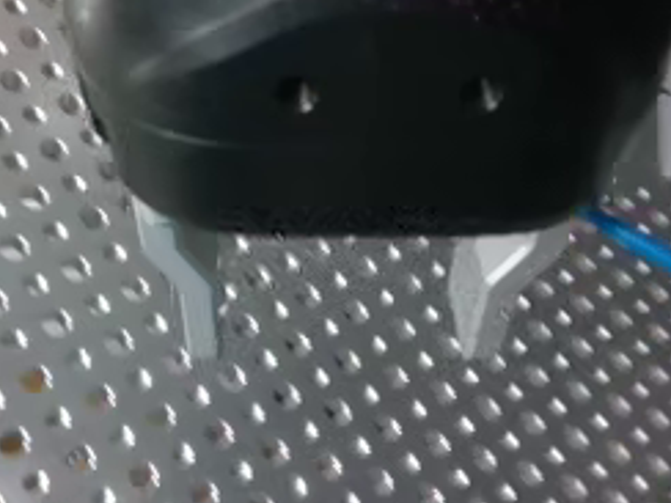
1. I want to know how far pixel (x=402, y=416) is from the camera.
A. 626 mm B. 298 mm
B. 298 mm
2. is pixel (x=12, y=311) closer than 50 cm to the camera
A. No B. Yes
B. Yes
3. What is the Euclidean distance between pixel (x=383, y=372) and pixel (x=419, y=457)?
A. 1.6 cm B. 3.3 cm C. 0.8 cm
B. 3.3 cm
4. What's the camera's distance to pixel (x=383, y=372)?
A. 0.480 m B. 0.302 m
B. 0.302 m
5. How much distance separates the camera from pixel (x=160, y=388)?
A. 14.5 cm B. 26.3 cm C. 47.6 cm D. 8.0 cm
B. 26.3 cm
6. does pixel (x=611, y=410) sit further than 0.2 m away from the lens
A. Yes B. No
A. Yes
